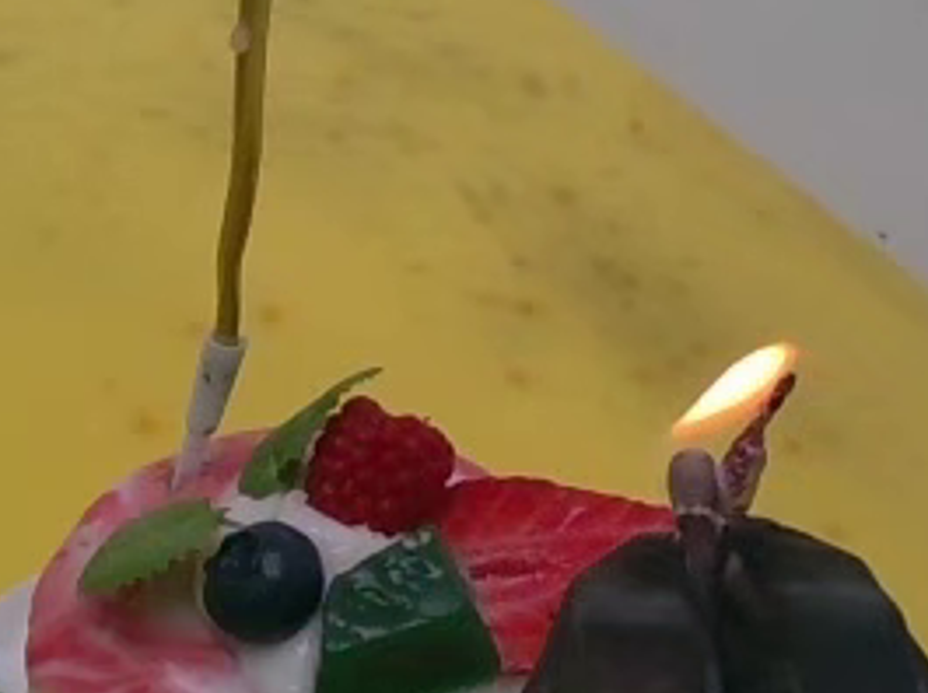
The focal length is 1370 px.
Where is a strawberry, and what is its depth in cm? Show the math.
Position in the image: (383, 467)
Edges: (318, 445), (441, 494)
Apparent size = √((441 − 318)² + (494 − 445)²) = 132 px
Actual size ≈ 1.7 cm
Depth = focal length × actual size ÷ apparent size = 1370 × 1.7 ÷ 132 = 17.6 cm
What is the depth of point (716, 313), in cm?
37.1
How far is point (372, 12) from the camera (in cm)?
42.6
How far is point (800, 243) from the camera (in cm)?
41.1
